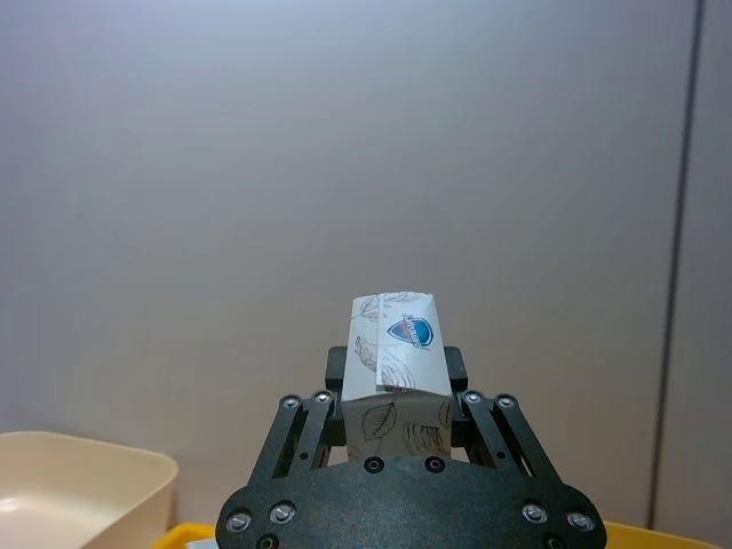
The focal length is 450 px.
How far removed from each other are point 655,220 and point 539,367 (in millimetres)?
157

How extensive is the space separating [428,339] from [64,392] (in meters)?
0.56

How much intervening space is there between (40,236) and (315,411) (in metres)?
0.56

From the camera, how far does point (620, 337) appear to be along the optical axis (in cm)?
37.9

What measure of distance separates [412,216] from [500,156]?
0.10m

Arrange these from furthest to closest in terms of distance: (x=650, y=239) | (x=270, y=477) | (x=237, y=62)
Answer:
1. (x=237, y=62)
2. (x=650, y=239)
3. (x=270, y=477)

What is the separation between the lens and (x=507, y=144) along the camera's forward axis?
40.2cm

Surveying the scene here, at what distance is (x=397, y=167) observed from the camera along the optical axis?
428mm

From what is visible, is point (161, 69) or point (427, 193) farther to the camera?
point (161, 69)

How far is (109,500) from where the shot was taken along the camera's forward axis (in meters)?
0.50

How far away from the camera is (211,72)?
0.48 meters

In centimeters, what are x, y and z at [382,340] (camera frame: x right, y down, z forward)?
(0.5, 2.4, 16.1)

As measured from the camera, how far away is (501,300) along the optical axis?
0.40 m

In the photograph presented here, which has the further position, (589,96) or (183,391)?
(183,391)

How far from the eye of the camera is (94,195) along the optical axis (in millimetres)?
522

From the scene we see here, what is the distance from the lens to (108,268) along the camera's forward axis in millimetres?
518

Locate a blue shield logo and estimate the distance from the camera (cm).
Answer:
(411, 332), 16.4 cm

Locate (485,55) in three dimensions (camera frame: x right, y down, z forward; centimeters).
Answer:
(10.7, -19.9, 40.6)
